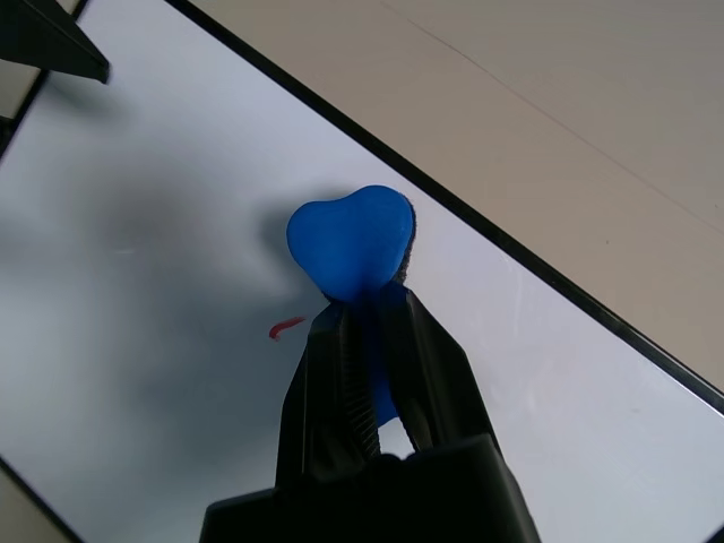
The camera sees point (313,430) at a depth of 0.084 metres.
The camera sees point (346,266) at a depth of 0.133 metres.
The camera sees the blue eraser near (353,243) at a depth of 0.133 metres.
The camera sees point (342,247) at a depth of 0.134 metres.
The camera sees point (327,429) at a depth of 0.086 metres.
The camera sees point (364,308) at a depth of 0.129 metres.
